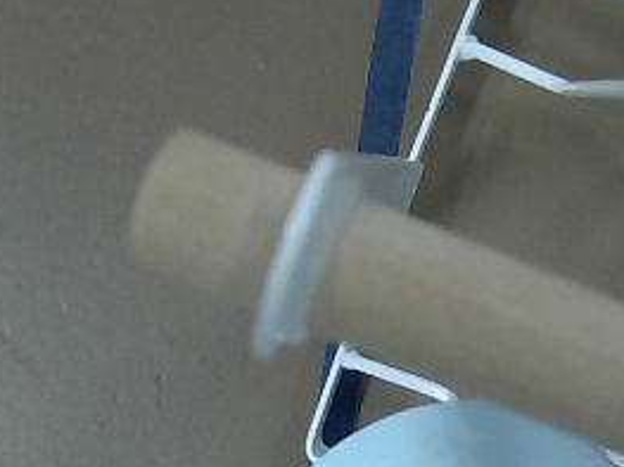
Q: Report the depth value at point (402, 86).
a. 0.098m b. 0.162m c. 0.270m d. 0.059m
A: c. 0.270m
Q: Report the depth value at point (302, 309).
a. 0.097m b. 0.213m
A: a. 0.097m
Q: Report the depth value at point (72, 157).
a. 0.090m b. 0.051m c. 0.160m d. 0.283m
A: d. 0.283m
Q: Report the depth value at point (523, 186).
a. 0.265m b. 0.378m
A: a. 0.265m
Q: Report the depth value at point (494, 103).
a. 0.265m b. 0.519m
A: a. 0.265m
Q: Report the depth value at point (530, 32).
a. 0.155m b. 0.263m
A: b. 0.263m
